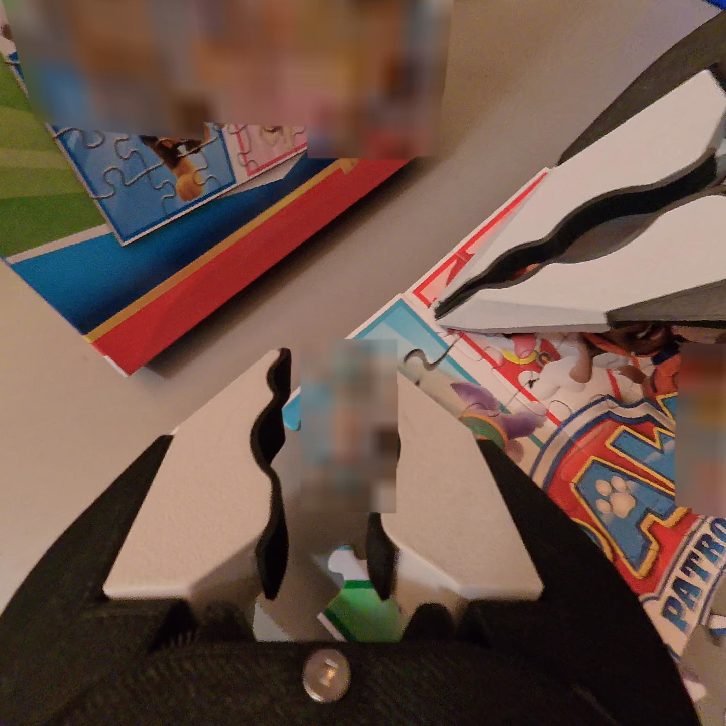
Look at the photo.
Could you tell me how far apart pixel 267,526 and pixel 502,661 really are? (Unit: centimetres) Answer: About 4.1 cm.
Looking at this photo, what's the depth of pixel 616,516? (Unit: centimetres) Answer: About 15.8 cm.
Length of the straight line joining pixel 331,304 and pixel 632,567? (Unit: centimetres) Answer: About 15.7 cm.
what is distance of pixel 502,661 to the camera
(Unit: centimetres) Answer: About 5.0 cm.
please estimate depth for pixel 331,304
(Unit: centimetres) Answer: About 18.7 cm.
Depth of pixel 12,147 from the viewer? (Unit: centimetres) Answer: About 9.9 cm.
What's the camera's distance to pixel 632,567? (Unit: centimetres) Answer: About 15.1 cm.
